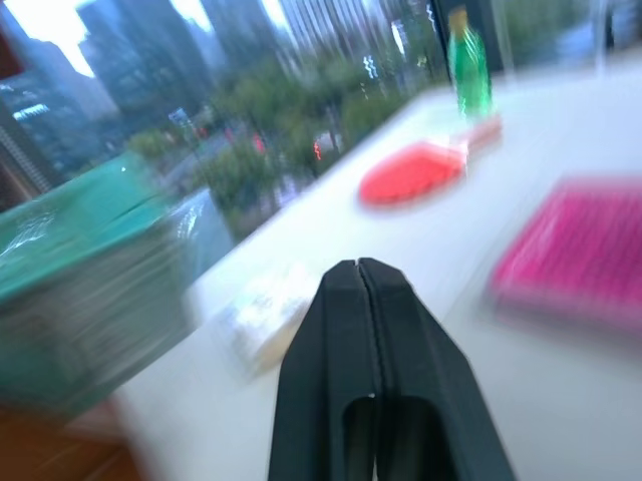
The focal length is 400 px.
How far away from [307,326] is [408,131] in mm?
821

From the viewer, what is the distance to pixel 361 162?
0.788m

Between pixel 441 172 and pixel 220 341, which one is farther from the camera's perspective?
pixel 441 172

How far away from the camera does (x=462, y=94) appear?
670 millimetres

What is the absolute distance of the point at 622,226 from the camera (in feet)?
1.040

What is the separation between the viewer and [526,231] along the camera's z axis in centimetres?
36.0

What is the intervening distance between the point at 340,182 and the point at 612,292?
530 mm

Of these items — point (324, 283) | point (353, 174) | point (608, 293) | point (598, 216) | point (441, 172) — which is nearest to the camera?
point (324, 283)

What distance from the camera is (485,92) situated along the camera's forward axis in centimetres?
67.2

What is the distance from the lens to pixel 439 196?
531 mm

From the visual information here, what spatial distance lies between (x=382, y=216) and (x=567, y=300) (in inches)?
11.65

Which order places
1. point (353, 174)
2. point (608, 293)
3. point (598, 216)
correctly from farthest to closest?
point (353, 174)
point (598, 216)
point (608, 293)

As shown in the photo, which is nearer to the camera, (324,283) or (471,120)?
(324,283)

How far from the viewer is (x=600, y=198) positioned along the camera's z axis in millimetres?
359

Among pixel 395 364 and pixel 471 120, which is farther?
pixel 471 120

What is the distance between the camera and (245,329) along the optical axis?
0.404m

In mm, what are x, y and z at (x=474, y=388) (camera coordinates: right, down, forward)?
(24, 23, 62)

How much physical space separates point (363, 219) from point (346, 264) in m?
0.474

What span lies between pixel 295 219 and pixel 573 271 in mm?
457

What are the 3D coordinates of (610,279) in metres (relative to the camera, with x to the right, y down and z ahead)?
(0.201, 0.024, 0.272)

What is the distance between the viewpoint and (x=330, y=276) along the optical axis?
0.275 feet

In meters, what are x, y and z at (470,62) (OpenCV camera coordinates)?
(0.245, -0.299, 0.640)
